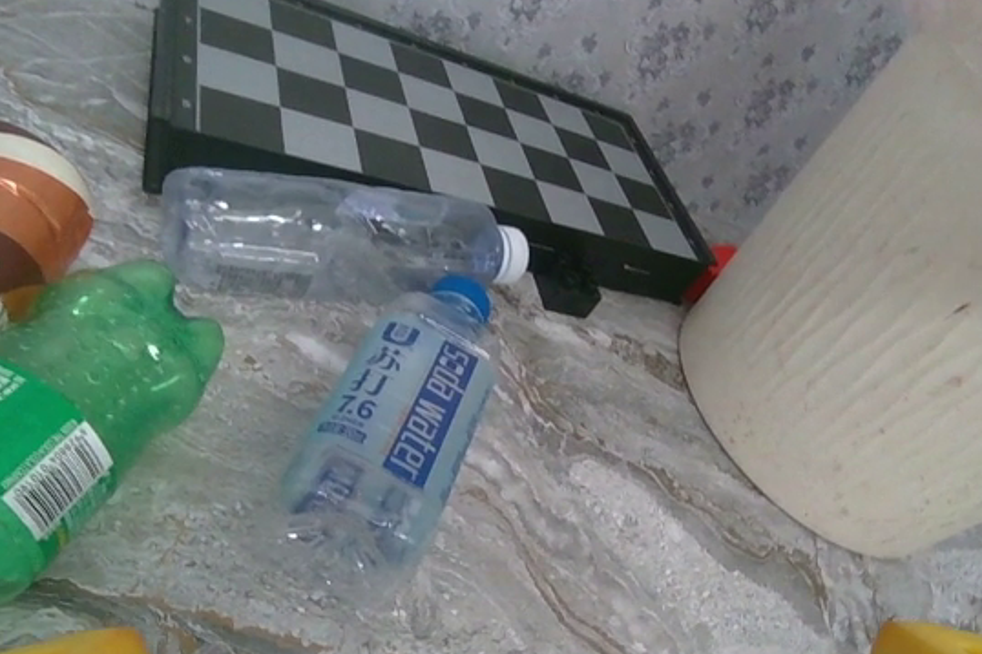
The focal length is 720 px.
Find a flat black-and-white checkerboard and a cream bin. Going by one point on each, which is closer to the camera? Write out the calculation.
Flat black-and-white checkerboard: pixel (413, 112), depth ≈ 43.2 cm
Cream bin: pixel (886, 358), depth ≈ 35.6 cm
Compare the depths: 35.6 < 43.2
Closer: cream bin
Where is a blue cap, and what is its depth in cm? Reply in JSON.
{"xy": [464, 289], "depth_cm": 34.5}
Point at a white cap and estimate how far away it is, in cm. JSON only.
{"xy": [515, 253], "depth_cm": 38.8}
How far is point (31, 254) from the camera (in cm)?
24.0
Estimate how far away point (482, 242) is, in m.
0.366
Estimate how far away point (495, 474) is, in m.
0.339
